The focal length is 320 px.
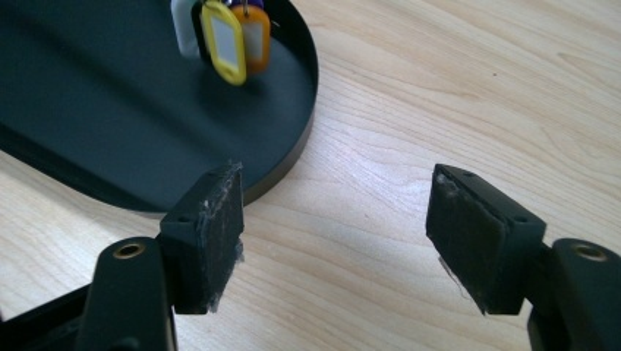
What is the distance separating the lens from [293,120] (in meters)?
0.19

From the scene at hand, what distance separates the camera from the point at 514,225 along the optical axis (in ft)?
0.22

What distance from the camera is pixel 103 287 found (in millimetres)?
58

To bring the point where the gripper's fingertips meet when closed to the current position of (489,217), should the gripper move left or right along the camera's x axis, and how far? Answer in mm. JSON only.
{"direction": "right", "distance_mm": 33}

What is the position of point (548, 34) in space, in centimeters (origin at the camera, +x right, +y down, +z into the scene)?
(17.1, -10.1, 22.7)

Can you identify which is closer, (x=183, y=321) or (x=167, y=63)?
(x=183, y=321)

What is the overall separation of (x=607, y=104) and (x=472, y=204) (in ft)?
0.70

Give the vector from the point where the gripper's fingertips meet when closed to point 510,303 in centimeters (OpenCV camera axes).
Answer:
(3.8, 2.4, -3.8)

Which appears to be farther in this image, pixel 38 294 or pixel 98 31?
pixel 98 31

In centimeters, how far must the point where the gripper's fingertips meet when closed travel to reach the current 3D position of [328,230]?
7.1

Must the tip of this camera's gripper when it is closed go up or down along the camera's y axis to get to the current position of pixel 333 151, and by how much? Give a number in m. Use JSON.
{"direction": "up", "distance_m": 0.021}

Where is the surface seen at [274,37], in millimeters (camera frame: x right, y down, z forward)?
(-23, -91, 210)

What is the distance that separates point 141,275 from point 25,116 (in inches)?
7.68

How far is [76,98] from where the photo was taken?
0.19m

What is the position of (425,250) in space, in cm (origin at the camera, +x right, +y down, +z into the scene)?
(6.5, 4.2, 17.8)

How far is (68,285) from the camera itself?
6.52 inches

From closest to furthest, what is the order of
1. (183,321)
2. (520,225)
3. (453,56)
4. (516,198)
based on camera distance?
(520,225) → (183,321) → (516,198) → (453,56)

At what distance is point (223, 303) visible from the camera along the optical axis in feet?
0.54

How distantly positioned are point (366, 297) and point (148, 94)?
0.18m

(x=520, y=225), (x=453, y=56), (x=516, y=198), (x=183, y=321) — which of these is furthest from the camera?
(x=453, y=56)

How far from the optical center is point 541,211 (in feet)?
0.62

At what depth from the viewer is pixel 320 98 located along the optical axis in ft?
0.67

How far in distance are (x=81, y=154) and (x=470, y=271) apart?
20.5 cm

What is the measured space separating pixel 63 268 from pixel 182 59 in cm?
13.8

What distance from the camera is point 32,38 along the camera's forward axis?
20.4 centimetres

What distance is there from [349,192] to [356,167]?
0.02 meters
